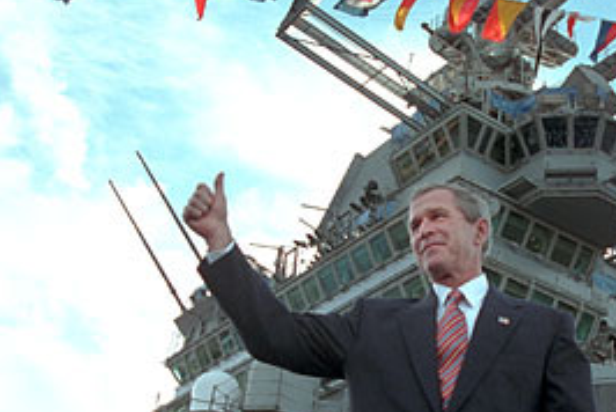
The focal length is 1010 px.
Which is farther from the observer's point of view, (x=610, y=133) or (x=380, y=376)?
(x=610, y=133)

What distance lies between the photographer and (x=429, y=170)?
27.5m

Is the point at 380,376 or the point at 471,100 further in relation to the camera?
the point at 471,100

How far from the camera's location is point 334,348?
2462mm

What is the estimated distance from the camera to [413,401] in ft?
7.62

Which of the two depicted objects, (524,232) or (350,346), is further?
(524,232)

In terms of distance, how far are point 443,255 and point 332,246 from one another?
2611cm

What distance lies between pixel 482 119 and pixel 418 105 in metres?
2.34

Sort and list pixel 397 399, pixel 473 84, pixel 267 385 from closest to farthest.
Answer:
pixel 397 399
pixel 267 385
pixel 473 84

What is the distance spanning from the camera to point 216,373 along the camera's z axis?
26.5 m

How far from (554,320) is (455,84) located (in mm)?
29527

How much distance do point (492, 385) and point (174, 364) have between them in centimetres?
3270

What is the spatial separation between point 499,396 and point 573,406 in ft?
0.65

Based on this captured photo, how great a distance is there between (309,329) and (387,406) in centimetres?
27

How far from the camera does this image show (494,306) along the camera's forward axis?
8.21 ft

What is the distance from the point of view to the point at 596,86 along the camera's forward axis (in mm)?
26563

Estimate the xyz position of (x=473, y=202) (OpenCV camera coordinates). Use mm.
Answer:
(440, -10, 2656)

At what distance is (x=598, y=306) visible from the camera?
25.4 metres

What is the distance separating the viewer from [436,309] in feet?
8.30

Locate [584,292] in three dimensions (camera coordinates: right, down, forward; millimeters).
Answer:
(7149, 2227, 25403)

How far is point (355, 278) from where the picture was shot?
86.3ft

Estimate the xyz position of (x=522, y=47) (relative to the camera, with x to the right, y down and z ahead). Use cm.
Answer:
(682, -505, 3193)

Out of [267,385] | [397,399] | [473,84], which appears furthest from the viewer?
[473,84]
